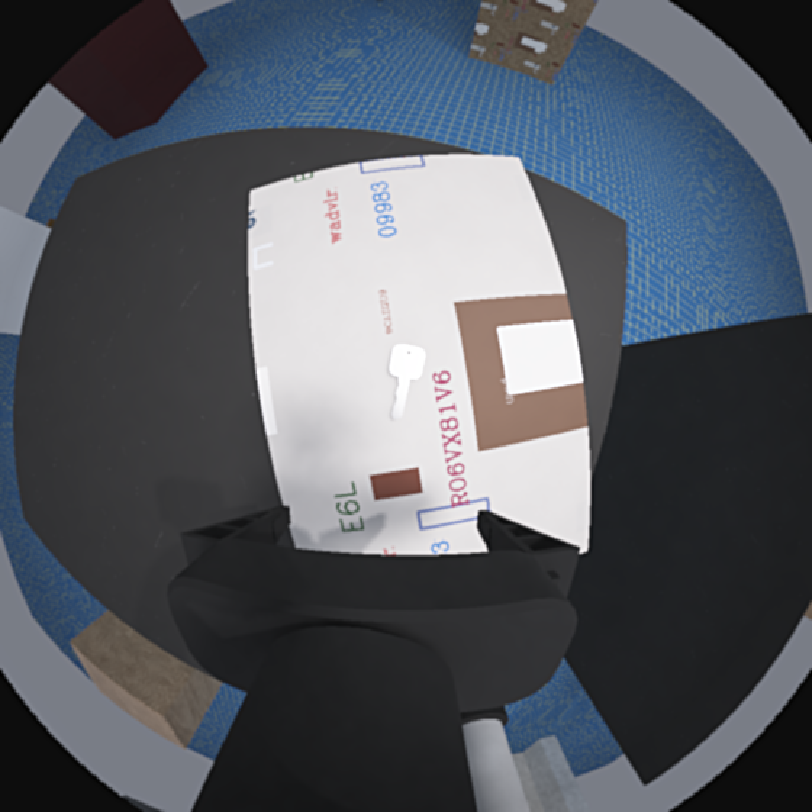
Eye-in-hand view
**Question:** Give the along-axis distance from the fingertip plane to the key seen at (405,371).
**Answer:** approximately 77 mm

**Question:** left or right of the jaws: the key seen at (405,371)
**Answer:** right

**Question:** What is the current distance between the fingertips and the spot at (250,424)?
**Answer:** approximately 146 mm

**Question:** What's the horizontal offset of the spot at (509,208) from the tool tip in this view?
**Answer:** 108 mm right

**Question:** Q: lateral offset of the spot at (129,569) from the end effector's fingertips.
**Answer:** 345 mm left

**Question:** Does the TCP fall short of the spot at (509,208) after 100 mm along its heading?
**Answer:** no

